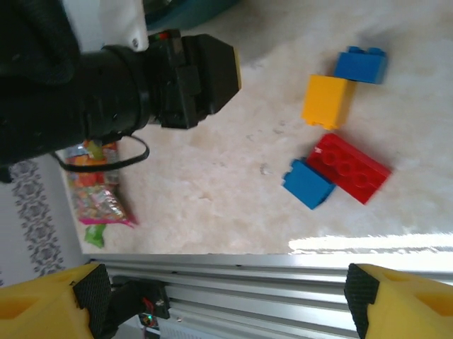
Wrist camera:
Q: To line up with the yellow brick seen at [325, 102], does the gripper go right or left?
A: right
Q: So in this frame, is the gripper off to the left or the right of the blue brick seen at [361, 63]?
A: left
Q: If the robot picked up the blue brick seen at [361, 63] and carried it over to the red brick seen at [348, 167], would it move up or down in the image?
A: down
